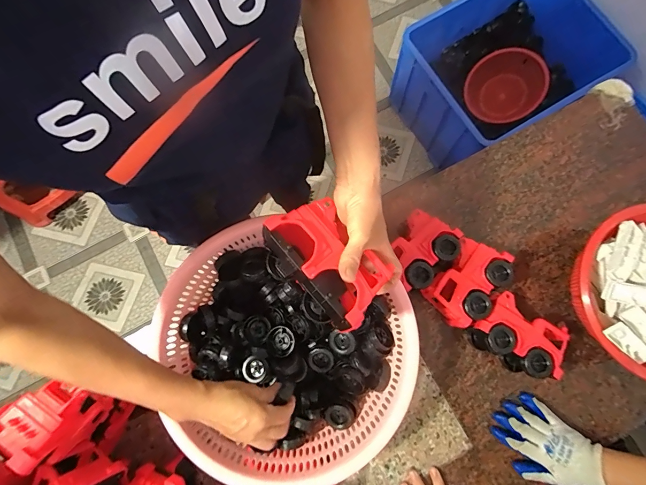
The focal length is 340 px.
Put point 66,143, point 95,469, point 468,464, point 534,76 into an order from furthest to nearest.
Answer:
point 534,76 → point 468,464 → point 95,469 → point 66,143

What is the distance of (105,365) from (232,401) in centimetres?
14.2

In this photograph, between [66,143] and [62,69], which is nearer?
[62,69]

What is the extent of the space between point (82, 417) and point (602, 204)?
985 mm

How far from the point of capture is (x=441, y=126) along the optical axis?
3.825ft

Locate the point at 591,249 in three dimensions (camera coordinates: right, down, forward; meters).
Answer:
(0.462, 0.012, 0.587)

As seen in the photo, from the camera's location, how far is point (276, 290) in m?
0.580

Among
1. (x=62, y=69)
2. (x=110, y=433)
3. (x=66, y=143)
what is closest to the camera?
(x=62, y=69)

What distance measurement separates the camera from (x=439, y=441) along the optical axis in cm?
61.3

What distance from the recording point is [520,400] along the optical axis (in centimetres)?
62.1

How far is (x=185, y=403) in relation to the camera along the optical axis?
1.264 feet

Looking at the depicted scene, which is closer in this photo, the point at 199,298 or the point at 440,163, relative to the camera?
the point at 199,298

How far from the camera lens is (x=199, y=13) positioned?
191 mm

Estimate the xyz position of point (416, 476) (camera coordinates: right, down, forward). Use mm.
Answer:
(163, 409, 597)

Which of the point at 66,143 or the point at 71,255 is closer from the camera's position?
the point at 66,143

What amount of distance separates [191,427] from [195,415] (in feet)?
0.385

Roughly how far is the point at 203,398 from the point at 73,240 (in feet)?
4.062

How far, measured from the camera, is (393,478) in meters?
0.601

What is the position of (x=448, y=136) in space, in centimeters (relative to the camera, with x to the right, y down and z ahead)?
(42.8, -36.2, 116.3)

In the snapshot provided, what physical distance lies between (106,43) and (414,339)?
487mm

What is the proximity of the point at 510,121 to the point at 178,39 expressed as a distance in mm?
1446

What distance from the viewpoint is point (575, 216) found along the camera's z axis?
0.694 meters

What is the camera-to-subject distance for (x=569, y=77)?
126.3cm
